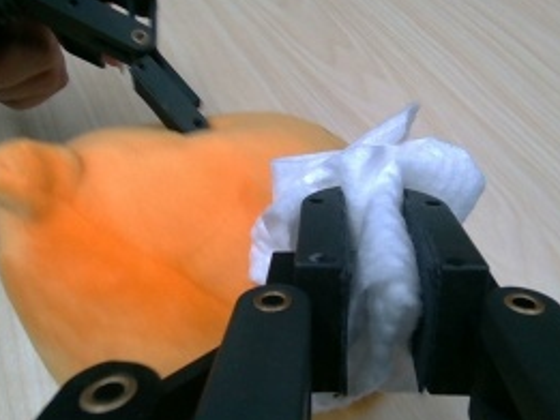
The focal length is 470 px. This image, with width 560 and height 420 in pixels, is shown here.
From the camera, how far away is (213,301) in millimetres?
124

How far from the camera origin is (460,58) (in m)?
0.309

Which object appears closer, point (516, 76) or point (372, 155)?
point (372, 155)

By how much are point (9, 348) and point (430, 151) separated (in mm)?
193

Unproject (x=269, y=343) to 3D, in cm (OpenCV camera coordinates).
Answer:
(-0.1, 1.7, 6.0)

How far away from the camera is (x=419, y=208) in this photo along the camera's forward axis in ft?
0.292

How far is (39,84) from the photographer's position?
210mm

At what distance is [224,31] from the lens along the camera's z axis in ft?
1.108

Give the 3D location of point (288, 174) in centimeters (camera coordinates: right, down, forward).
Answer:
(0.2, -0.9, 11.2)

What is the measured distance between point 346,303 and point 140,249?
0.276 ft

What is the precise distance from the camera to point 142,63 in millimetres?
164

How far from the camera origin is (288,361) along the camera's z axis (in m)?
0.057

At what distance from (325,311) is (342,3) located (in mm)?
335

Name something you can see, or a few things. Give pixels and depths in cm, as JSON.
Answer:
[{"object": "crumpled white wipe", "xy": [374, 215], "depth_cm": 9.1}]

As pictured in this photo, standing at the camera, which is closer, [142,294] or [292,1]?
[142,294]

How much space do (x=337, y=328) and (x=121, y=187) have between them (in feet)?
0.313

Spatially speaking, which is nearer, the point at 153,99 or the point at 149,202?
the point at 149,202

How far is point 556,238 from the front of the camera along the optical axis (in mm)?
224
